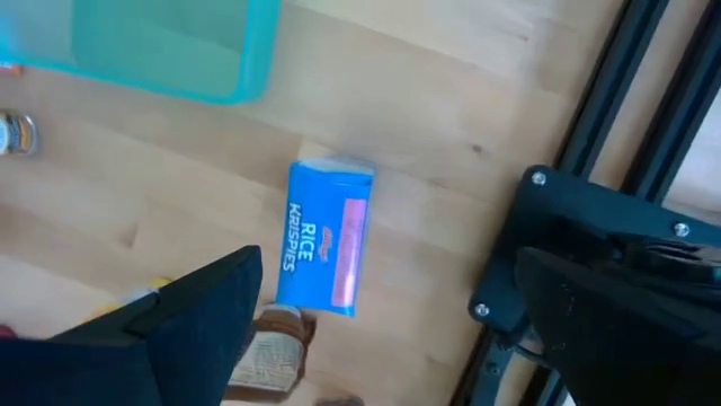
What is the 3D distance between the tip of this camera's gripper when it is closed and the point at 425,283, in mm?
204

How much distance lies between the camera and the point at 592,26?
264 millimetres

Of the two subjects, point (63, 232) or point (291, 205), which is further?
point (63, 232)

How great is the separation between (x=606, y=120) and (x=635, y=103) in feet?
0.12

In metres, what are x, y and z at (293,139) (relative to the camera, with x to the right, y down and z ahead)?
(-0.052, -0.049, 0.294)

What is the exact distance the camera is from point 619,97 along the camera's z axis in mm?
250

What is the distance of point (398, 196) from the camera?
11.54 inches

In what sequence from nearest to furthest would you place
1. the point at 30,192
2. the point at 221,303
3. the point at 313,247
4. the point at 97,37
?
the point at 221,303, the point at 313,247, the point at 97,37, the point at 30,192

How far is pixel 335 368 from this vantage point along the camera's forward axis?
0.32m

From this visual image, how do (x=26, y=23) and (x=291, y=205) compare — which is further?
(x=26, y=23)

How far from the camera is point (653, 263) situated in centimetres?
14.6

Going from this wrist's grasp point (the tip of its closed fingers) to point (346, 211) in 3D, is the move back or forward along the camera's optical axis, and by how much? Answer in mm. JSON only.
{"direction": "forward", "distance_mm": 61}

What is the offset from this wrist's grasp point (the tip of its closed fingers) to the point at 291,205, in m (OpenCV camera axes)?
(-0.043, -0.016, 0.065)

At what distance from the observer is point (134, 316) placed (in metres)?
0.06

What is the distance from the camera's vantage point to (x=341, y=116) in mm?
288

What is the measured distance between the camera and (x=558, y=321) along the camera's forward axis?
8.8 cm

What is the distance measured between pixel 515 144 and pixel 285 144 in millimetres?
180

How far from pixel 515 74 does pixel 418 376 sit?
0.26 metres

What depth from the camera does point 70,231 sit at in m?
0.32

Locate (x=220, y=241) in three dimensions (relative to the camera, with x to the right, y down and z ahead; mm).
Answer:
(-118, 35, 311)

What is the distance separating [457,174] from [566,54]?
0.12 metres

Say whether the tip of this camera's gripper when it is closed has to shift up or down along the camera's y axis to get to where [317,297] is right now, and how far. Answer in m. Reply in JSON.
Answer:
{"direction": "down", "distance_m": 0.028}

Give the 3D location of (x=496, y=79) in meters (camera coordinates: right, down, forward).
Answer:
(0.103, -0.091, 0.274)

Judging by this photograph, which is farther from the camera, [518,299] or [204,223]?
[204,223]

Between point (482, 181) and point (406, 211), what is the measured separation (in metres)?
0.06

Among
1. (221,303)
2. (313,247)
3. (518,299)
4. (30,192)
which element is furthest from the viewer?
(30,192)

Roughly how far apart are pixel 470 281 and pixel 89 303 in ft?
1.11
